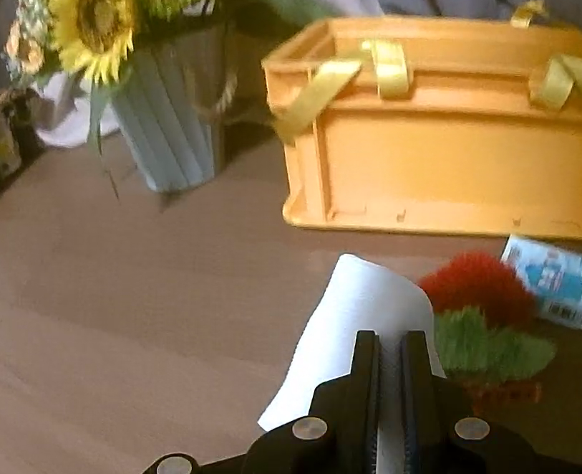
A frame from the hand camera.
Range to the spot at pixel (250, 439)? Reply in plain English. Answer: The camera is separated from the spot at pixel (250, 439) by 22.8 centimetres.
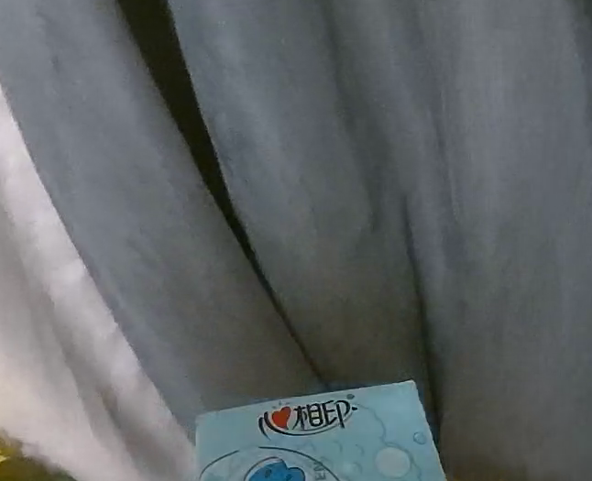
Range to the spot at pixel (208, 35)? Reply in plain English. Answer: The camera is separated from the spot at pixel (208, 35) by 27.9 centimetres.
